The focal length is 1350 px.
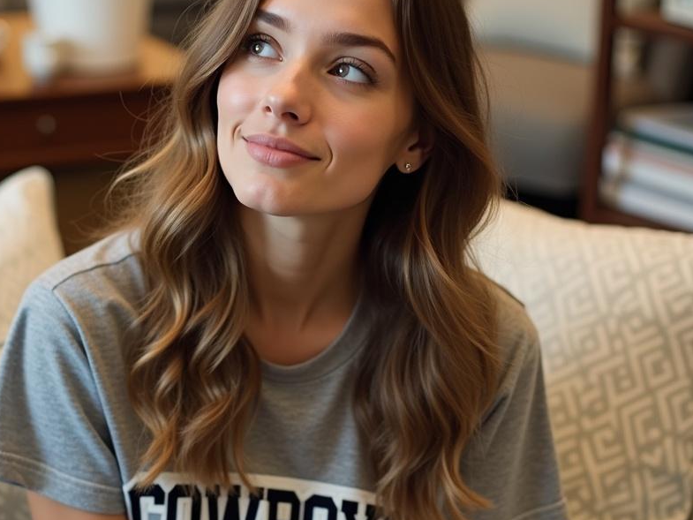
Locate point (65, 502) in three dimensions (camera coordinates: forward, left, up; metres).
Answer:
(1.15, 0.24, -0.21)

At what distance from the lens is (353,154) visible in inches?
44.3

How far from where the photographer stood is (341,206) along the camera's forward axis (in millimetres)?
1134

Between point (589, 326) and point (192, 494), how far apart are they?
483mm

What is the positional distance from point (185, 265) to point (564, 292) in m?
0.47

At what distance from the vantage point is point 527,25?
3469mm

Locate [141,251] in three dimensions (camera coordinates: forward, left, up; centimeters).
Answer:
(118, 18, 1)

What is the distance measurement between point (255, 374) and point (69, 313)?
0.18 meters

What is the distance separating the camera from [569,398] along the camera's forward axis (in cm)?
142

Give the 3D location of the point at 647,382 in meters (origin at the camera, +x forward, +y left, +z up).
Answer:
(1.41, -0.31, -0.13)

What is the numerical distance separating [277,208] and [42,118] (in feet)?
5.72

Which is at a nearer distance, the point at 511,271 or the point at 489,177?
the point at 489,177

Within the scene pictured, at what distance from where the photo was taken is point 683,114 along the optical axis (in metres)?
2.67

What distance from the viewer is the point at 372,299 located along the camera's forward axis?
4.16ft

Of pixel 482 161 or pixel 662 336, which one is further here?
pixel 662 336

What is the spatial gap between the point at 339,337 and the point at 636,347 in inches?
14.2

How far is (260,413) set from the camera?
1207 millimetres

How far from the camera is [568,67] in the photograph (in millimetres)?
3351

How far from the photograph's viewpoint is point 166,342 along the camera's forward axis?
114 centimetres

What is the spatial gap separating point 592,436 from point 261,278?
41 centimetres
